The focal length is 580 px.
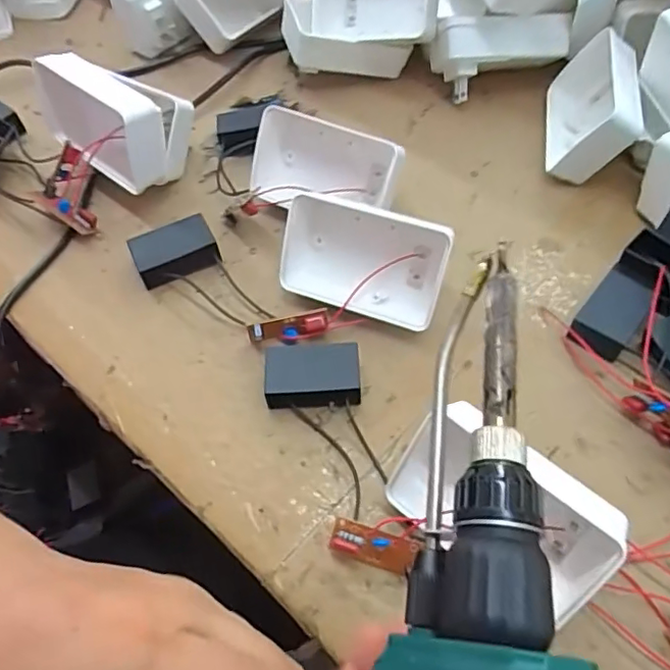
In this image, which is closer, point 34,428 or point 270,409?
point 270,409

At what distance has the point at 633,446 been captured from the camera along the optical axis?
283mm

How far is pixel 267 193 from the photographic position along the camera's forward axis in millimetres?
357

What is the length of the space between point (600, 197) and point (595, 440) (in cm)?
16.9

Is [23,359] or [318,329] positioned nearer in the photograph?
[318,329]

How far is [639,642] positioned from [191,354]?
0.257 meters

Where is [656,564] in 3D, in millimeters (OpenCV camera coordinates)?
(142, 102, 251)

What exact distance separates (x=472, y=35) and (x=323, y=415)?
0.275 meters

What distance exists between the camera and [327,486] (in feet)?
0.915

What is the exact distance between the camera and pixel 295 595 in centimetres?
25.4

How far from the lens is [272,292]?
345 millimetres

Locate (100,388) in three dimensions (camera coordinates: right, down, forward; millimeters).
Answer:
(-130, 30, 318)

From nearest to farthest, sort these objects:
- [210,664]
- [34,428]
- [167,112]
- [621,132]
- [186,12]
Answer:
[210,664] < [621,132] < [167,112] < [186,12] < [34,428]

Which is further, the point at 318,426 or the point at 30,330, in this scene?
the point at 30,330

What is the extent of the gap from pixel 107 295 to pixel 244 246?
0.293 feet

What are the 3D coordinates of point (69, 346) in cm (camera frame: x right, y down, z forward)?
(-15.4, 0.7, 33.5)

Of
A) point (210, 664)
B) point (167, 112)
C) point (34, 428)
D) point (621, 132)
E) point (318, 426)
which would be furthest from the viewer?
point (34, 428)

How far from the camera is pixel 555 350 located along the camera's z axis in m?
0.314

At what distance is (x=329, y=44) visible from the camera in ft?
1.373

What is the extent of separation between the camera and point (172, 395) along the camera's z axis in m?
0.313

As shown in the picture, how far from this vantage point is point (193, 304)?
1.130 ft

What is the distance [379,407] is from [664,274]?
0.523 feet

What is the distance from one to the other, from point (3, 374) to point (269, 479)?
50.2 centimetres
